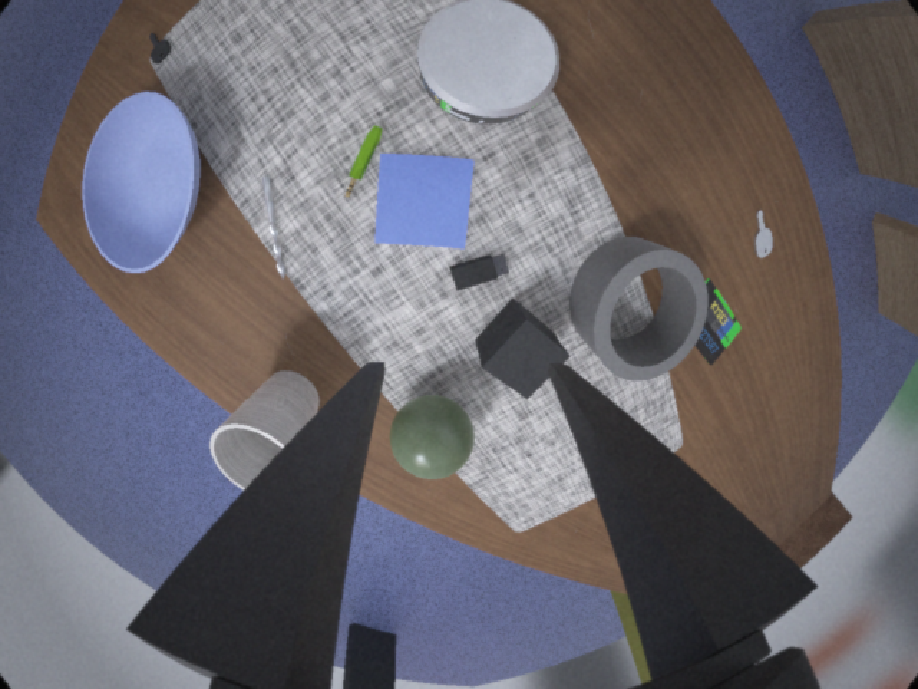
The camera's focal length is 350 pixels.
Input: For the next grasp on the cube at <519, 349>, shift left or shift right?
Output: Right
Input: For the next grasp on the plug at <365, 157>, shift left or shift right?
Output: Left
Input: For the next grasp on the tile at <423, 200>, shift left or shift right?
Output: Left
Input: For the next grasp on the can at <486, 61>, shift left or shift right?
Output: Right
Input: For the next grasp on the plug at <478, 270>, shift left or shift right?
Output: Right
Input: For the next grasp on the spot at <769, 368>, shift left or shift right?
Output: Right
